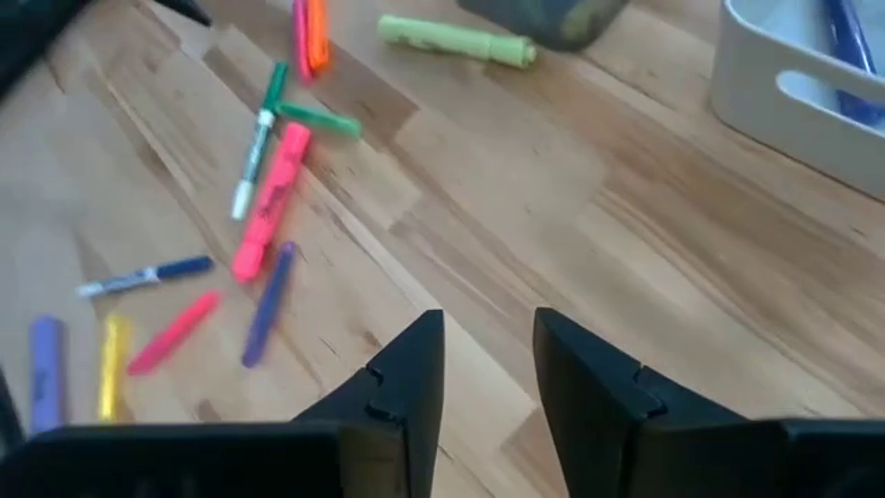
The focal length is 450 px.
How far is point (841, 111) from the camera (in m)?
0.221
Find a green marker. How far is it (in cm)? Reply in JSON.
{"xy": [512, 50], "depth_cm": 29.0}
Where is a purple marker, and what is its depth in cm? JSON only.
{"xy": [266, 313], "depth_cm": 30.7}
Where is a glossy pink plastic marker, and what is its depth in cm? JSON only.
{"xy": [278, 186], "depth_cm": 32.4}
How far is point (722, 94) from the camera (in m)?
0.230
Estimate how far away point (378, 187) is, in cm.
31.3
